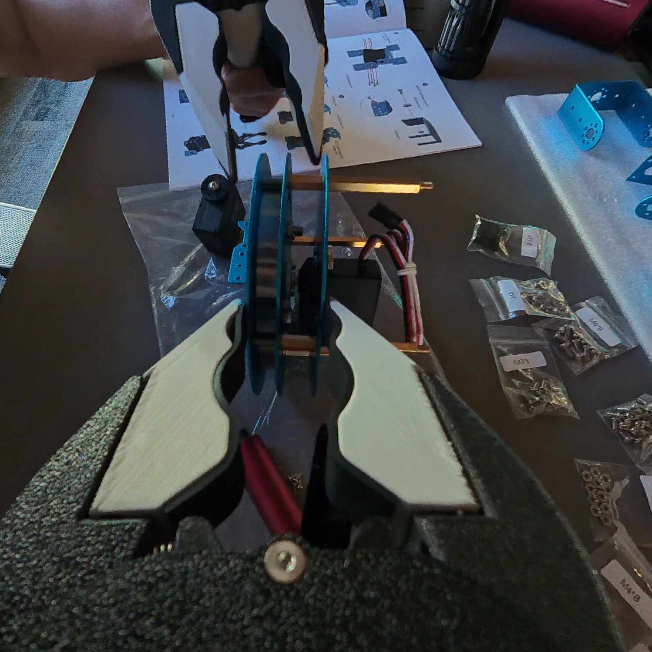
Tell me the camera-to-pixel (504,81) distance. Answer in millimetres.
400

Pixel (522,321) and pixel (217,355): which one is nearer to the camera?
pixel (217,355)

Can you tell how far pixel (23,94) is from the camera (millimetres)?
1560

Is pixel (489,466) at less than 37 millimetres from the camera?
Nope

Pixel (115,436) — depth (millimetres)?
70

